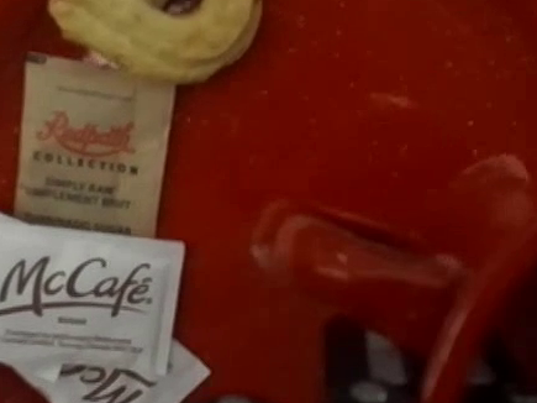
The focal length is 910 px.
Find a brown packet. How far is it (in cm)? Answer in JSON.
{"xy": [95, 111], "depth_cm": 25.7}
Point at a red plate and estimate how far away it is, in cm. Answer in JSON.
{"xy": [495, 25], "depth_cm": 25.2}
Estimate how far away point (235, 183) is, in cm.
26.6
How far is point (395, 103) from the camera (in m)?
0.26
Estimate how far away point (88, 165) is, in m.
0.26
